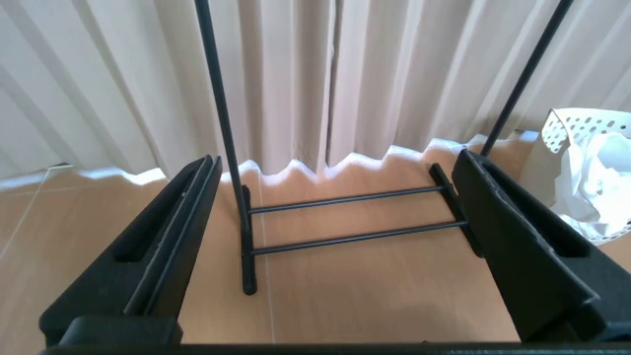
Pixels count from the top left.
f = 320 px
| 3D dist pixel <412, 255> to pixel <21, 287> (centimeters) | 122.7 |
| depth to pixel <412, 255> (centimeters) | 106.9 |
| camera proximity pixel <305, 14> vs pixel <279, 121> | pixel <305, 14> |
| pixel <216, 252> depth estimate (centimeters) | 106.9 |
| pixel <277, 291> camera range (centimeters) | 97.5 |
| real distance pixel <279, 121> to pixel <243, 278> (centimeters) | 53.8 |
| distance from camera to pixel <243, 278> (centimeters) | 97.1 |
